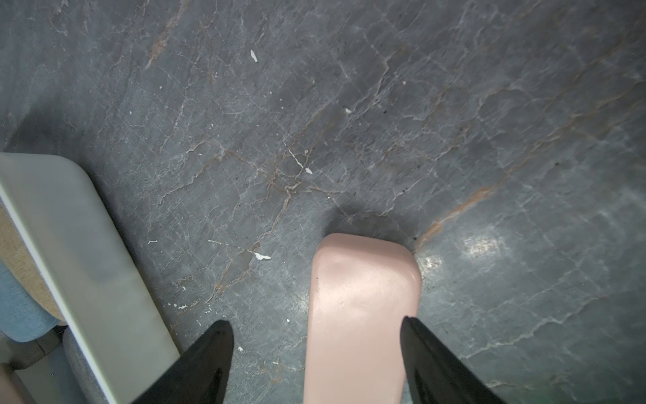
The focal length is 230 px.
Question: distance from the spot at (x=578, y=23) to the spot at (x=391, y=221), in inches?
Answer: 5.2 in

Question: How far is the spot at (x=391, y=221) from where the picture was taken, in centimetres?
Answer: 16.0 cm

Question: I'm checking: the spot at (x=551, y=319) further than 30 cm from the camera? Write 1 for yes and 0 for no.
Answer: 0

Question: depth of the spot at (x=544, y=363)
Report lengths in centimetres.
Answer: 14.6 cm

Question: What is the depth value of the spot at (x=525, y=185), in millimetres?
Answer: 131 mm

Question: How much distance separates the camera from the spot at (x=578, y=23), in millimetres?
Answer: 113 mm

